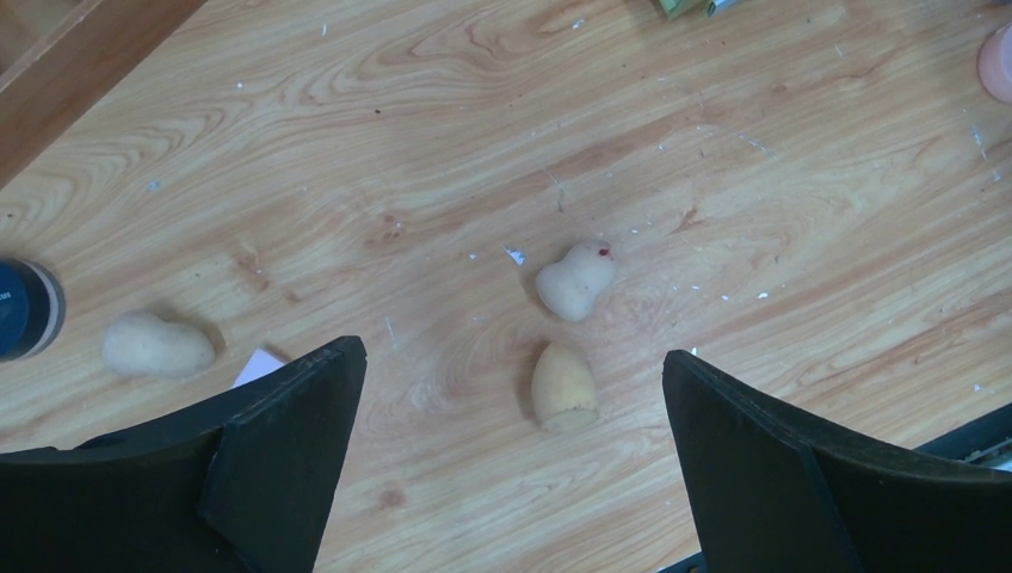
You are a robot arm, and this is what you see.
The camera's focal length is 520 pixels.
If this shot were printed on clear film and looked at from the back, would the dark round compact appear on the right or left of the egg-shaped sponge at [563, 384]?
right
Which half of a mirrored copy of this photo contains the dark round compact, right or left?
right
